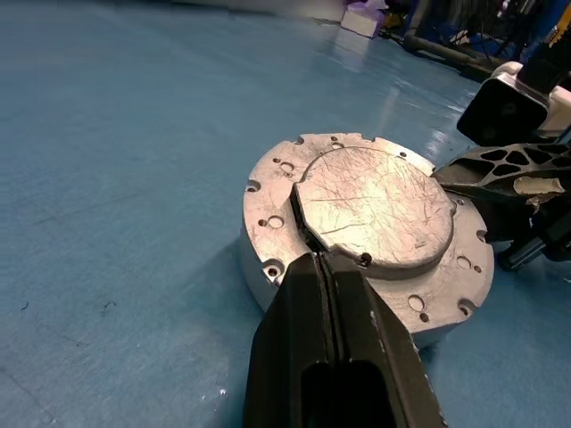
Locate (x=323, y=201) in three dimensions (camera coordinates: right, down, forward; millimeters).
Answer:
(11, -7, 120)

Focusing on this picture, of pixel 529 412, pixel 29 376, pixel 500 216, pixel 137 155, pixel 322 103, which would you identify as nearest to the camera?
pixel 29 376

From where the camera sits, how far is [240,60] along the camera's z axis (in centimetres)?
40.0

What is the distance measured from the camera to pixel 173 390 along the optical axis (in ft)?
0.337

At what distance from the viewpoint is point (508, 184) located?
0.147 metres

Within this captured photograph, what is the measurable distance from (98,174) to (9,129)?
0.191ft

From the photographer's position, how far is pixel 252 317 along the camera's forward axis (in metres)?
0.132

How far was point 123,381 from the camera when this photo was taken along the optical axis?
0.100 meters

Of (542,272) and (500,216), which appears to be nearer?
(500,216)

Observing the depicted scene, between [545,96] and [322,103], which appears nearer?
[545,96]

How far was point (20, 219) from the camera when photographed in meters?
0.133

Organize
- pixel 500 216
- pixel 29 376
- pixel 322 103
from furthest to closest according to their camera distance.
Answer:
pixel 322 103 > pixel 500 216 > pixel 29 376

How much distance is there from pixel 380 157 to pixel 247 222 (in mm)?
62

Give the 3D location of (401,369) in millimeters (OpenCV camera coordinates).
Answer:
(19, 26, 60)

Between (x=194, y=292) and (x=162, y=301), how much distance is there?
0.012 metres

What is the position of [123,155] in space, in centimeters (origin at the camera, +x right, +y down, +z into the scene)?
(-9.0, -3.5, 18.6)

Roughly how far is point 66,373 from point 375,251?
0.096 m

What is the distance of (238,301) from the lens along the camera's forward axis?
13.5cm

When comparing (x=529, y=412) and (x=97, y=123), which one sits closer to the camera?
(x=529, y=412)

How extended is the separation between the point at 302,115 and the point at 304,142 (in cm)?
17.2

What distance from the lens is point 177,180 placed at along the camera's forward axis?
7.17 inches

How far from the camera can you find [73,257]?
0.417 ft

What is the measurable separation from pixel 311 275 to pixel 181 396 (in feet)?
0.188
